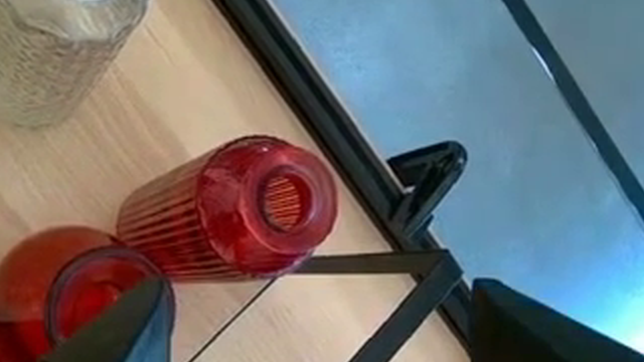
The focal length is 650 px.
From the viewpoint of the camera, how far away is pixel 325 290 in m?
0.416

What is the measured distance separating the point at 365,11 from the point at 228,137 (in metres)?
1.229

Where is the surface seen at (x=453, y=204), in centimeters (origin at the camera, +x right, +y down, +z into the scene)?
(31.3, 5.8, 161.2)

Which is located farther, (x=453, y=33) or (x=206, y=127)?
(x=453, y=33)

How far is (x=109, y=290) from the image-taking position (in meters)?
0.214

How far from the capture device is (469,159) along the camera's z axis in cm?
166.3

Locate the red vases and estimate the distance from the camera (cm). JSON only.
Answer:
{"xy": [220, 208], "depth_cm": 21.1}

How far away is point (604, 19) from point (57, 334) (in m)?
2.114

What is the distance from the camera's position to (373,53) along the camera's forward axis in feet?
5.081

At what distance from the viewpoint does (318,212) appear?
8.53 inches

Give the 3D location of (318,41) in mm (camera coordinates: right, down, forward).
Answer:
(-11, -309, 1473)

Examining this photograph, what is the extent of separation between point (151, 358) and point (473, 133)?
1647mm

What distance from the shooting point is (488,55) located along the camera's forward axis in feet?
5.740

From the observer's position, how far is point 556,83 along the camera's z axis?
1876 millimetres

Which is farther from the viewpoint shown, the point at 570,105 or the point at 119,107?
the point at 570,105

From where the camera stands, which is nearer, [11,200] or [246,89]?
[11,200]

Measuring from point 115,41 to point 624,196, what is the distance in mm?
1985

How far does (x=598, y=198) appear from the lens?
6.241 feet
